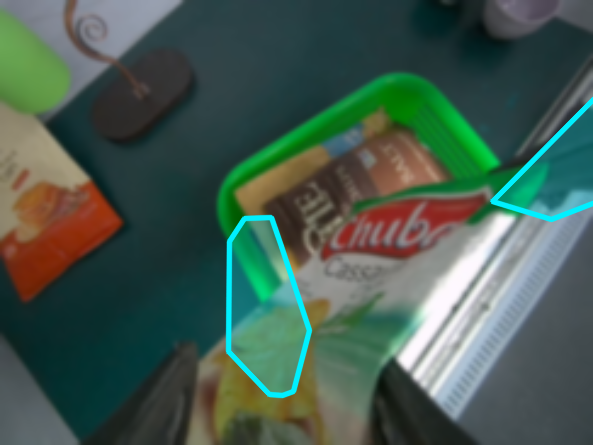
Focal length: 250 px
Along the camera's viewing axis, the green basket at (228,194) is 347 millimeters out.
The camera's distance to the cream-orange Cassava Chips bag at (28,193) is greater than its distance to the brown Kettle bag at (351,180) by 57 millimeters.
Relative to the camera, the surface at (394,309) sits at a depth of 85 millimeters.
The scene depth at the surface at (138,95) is 444 millimeters.
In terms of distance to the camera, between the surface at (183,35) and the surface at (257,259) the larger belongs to the surface at (183,35).
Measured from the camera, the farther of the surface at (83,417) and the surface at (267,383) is the surface at (83,417).
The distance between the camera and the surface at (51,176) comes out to 396 millimeters.
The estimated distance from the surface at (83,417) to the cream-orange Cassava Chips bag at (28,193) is 353 millimeters.
